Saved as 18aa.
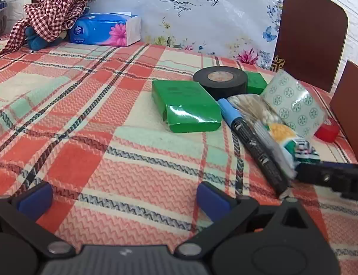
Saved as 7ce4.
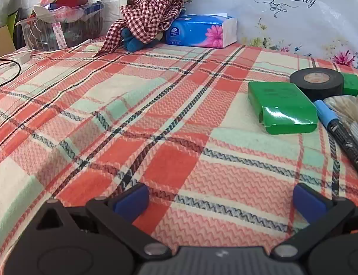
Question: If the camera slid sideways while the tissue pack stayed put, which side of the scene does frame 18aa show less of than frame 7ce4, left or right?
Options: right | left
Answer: left

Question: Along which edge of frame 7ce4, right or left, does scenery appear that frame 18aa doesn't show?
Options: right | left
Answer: left

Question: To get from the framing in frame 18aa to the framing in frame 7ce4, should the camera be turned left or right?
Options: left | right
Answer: left

